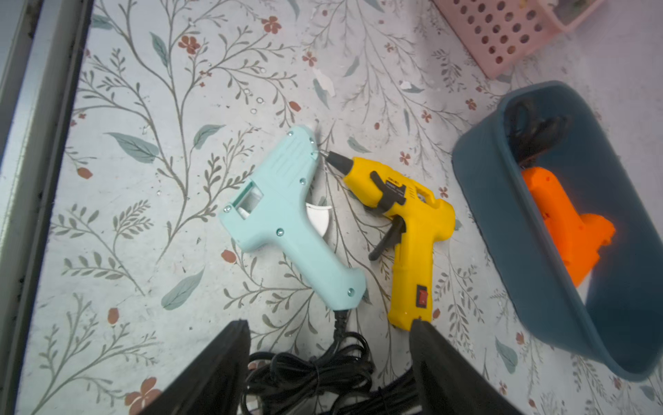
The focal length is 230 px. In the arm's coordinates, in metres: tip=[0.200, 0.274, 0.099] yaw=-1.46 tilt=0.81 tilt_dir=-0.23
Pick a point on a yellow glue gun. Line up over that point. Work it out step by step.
Yellow glue gun: at (422, 217)
Where the gripper would land: (291, 308)
Error right in the image ~ 0.103 m
Error up in the image ~ 0.068 m
Image right, in the arm's axes = (cos(yaw), sin(yaw)) = (cos(-1.46), sin(-1.46)) = (0.111, -0.994)
Image up, in the arm's axes = (-sin(yaw), cos(yaw)) = (0.994, 0.111)
Move = error right * image right + error up * image up = 0.103 * (0.111, -0.994) + 0.068 * (0.994, 0.111) = (0.079, -0.095) m
Target = tip + move = (0.200, 0.274) + (0.079, -0.095) = (0.279, 0.179) m
Length of the move = sqrt(0.079**2 + (-0.095)**2) = 0.124 m
Lined up before moving (within 0.02 m)? 0.124 >= 0.02, so no
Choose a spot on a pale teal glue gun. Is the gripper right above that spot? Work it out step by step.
Pale teal glue gun: at (266, 215)
Where the gripper would land: (291, 308)
Error right in the image ~ -0.026 m
Error up in the image ~ 0.060 m
Image right, in the arm's axes = (cos(yaw), sin(yaw)) = (cos(-1.46), sin(-1.46)) = (0.111, -0.994)
Image up, in the arm's axes = (-sin(yaw), cos(yaw)) = (0.994, 0.111)
Move = error right * image right + error up * image up = -0.026 * (0.111, -0.994) + 0.060 * (0.994, 0.111) = (0.057, 0.033) m
Target = tip + move = (0.200, 0.274) + (0.057, 0.033) = (0.257, 0.307) m
Length of the move = sqrt(0.057**2 + 0.033**2) = 0.066 m
Lined up (within 0.02 m)? 0.066 >= 0.02, so no
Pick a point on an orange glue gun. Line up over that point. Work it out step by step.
Orange glue gun: at (578, 232)
Where the gripper would land: (291, 308)
Error right in the image ~ 0.293 m
Error up in the image ~ 0.066 m
Image right, in the arm's axes = (cos(yaw), sin(yaw)) = (cos(-1.46), sin(-1.46)) = (0.111, -0.994)
Image up, in the arm's axes = (-sin(yaw), cos(yaw)) = (0.994, 0.111)
Move = error right * image right + error up * image up = 0.293 * (0.111, -0.994) + 0.066 * (0.994, 0.111) = (0.098, -0.284) m
Target = tip + move = (0.200, 0.274) + (0.098, -0.284) = (0.298, -0.010) m
Length of the move = sqrt(0.098**2 + (-0.284)**2) = 0.300 m
Lined up before moving (within 0.02 m)? 0.300 >= 0.02, so no
